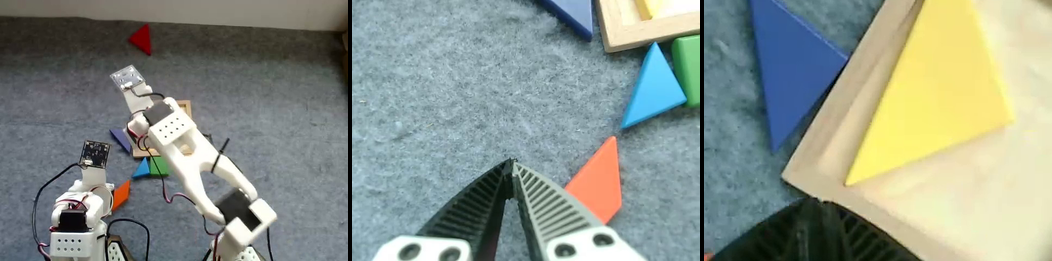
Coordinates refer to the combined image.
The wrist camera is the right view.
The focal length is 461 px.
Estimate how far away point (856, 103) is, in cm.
17.8
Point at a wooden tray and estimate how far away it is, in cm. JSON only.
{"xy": [864, 74], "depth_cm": 17.1}
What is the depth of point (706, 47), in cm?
17.9
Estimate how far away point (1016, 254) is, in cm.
18.4
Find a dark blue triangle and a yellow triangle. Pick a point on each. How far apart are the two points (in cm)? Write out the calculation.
Dark blue triangle: pixel (785, 62), depth: about 17.0 cm
Yellow triangle: pixel (935, 88), depth: about 16.9 cm
Difference in the image plane: about 5.6 cm
Depth difference = 17.0 - 16.9 = 0.1 cm
Straight-line distance = sqrt(difference in the image plane^2 + depth difference^2) = sqrt(5.6^2 + 0.1^2) = 5.6 cm
